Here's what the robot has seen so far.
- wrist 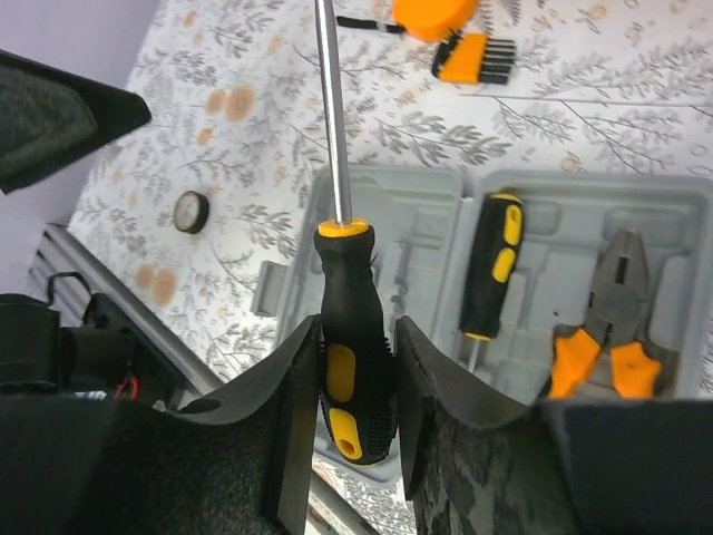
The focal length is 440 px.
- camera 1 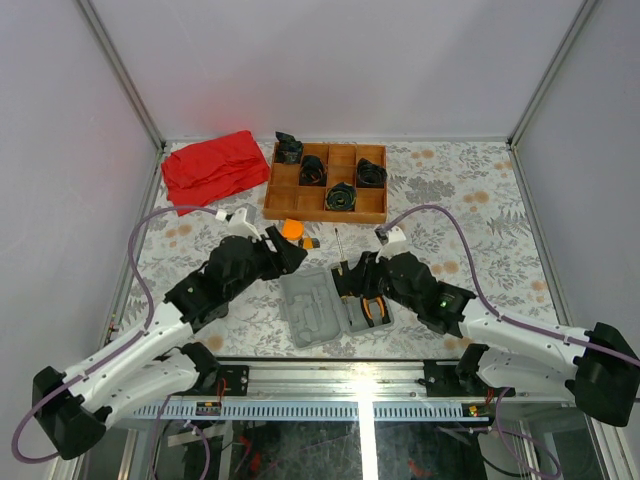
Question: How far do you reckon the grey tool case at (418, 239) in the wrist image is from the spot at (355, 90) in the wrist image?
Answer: Roughly 14.5 centimeters

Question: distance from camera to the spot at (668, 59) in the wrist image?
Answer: Roughly 23.7 centimeters

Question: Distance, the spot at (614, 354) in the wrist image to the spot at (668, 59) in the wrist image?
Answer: Roughly 16.6 centimeters

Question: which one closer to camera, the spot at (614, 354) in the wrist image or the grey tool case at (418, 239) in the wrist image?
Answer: The spot at (614, 354) in the wrist image

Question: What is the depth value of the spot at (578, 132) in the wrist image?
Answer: Roughly 25.5 centimeters

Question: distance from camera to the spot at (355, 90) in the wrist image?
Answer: Roughly 35.3 centimeters

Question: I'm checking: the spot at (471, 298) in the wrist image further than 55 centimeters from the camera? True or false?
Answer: False

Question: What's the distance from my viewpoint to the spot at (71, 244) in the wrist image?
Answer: Roughly 56.2 centimeters

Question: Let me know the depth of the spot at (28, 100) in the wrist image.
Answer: Roughly 12.4 centimeters

